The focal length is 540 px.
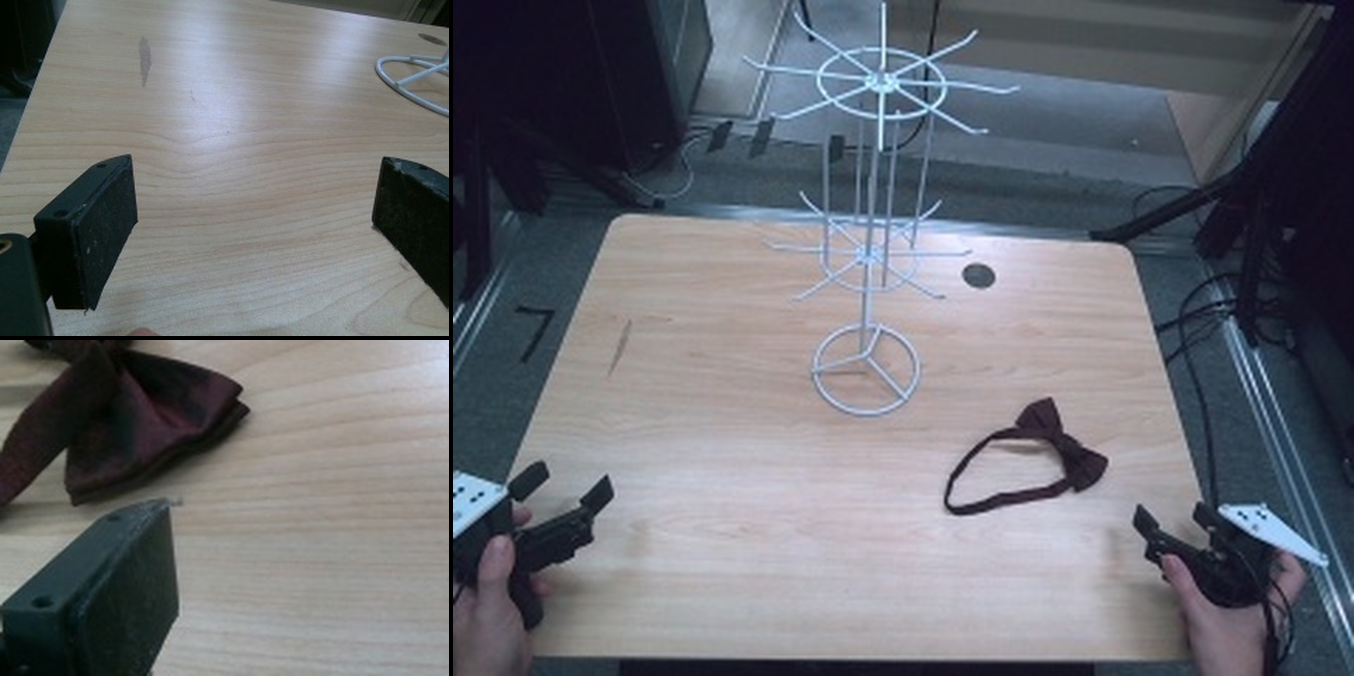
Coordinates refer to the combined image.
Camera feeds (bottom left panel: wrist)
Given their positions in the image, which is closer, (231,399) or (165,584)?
(165,584)

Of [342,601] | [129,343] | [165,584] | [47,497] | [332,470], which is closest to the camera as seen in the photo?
[165,584]

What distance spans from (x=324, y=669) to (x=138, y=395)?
0.334 ft

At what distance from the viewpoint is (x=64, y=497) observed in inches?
7.03

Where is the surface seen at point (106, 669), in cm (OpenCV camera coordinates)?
(-1.5, 2.2, 7.6)

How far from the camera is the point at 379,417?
159 millimetres

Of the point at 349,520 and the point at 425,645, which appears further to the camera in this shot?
the point at 349,520

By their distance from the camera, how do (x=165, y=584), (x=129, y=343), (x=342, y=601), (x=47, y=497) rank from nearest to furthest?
1. (x=165, y=584)
2. (x=342, y=601)
3. (x=47, y=497)
4. (x=129, y=343)

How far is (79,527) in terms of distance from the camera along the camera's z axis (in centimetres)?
17.0

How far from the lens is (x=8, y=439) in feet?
0.545

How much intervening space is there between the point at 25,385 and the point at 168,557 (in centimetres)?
14.9

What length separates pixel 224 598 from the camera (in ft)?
0.461

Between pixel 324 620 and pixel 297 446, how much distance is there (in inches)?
2.28

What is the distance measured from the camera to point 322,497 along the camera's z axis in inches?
5.86

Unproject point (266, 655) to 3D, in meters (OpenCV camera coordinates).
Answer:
(0.010, 0.035, 0.128)

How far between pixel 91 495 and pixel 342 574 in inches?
3.12

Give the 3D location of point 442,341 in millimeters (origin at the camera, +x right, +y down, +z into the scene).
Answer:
(74, -57, 170)

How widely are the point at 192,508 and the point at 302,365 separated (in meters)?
0.065

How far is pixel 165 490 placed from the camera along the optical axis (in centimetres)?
16.9

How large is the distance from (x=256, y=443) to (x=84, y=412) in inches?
1.99

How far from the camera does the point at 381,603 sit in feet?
0.412

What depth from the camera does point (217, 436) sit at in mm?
175

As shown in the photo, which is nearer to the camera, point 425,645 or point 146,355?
point 425,645
